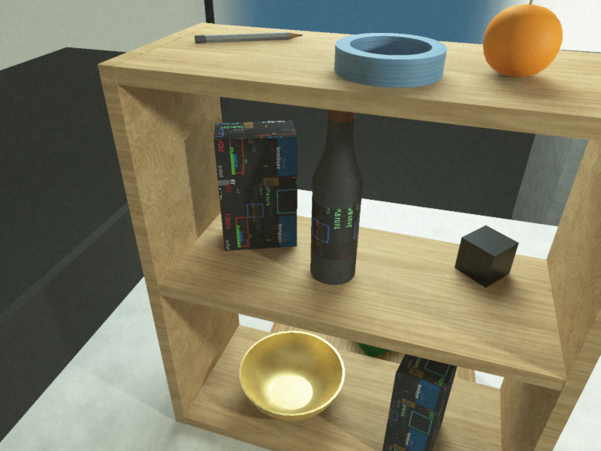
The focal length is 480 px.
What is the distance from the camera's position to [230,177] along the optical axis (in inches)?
24.43

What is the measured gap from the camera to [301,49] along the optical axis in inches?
20.86

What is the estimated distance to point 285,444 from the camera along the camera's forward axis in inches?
28.97

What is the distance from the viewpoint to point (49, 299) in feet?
2.660

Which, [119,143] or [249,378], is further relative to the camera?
[249,378]

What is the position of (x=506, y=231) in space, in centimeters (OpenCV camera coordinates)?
(53.5, 1.7, 125.6)

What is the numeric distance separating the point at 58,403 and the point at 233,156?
544 millimetres

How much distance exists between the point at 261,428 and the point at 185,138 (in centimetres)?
45.8

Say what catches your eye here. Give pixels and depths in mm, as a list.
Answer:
- bowl (291, 375): 840 mm
- bottle (336, 204): 557 mm
- cube (486, 255): 604 mm
- pencil (245, 37): 555 mm

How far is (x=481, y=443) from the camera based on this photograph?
739 millimetres

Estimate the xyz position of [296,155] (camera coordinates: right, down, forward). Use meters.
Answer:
(-0.005, -0.088, 0.615)

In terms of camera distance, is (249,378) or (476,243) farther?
(249,378)

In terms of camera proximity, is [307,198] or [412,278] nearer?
[412,278]

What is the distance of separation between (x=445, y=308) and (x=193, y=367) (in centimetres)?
41.3

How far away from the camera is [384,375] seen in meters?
0.846

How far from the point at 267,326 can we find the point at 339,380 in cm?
23.0

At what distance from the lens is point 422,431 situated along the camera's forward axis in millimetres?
651

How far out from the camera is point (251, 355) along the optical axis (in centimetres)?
81.8
